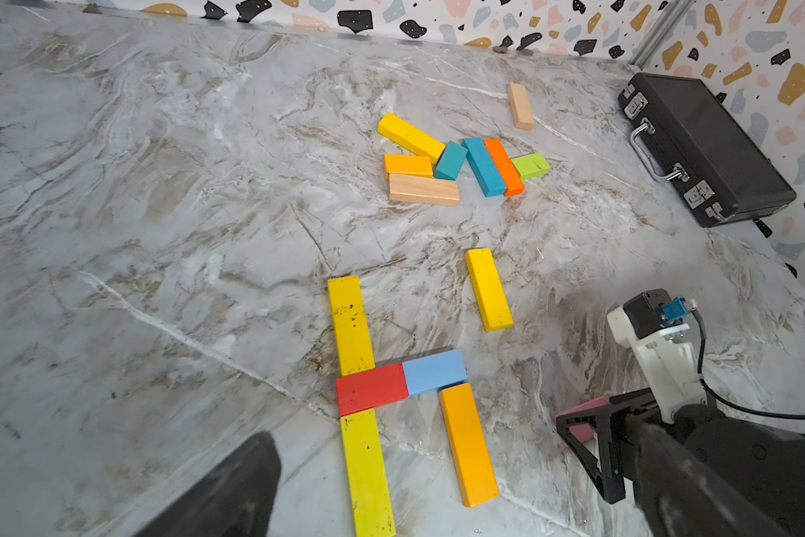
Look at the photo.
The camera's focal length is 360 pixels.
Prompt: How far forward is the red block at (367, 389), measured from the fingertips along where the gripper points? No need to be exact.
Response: about 17 cm

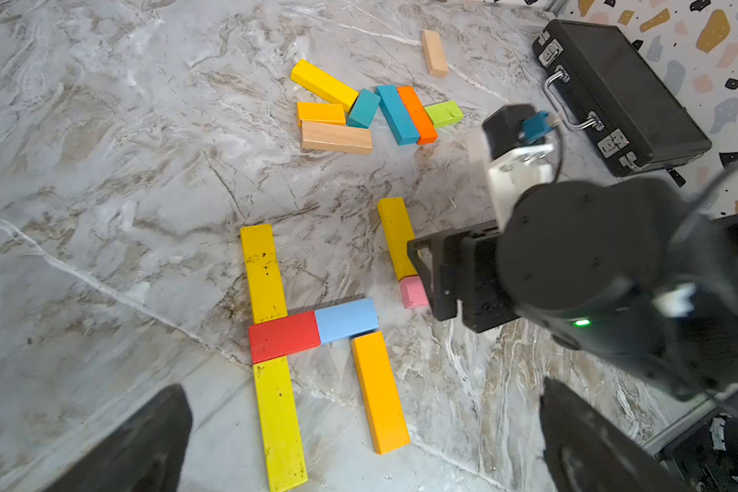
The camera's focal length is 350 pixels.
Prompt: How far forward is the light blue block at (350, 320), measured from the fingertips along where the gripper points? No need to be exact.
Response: about 19 cm

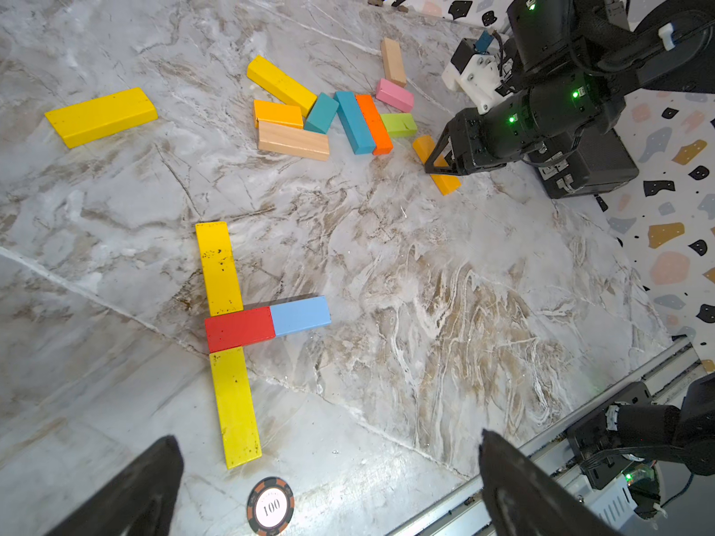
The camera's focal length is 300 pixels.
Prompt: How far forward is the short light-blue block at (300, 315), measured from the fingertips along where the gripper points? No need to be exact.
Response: about 19 cm

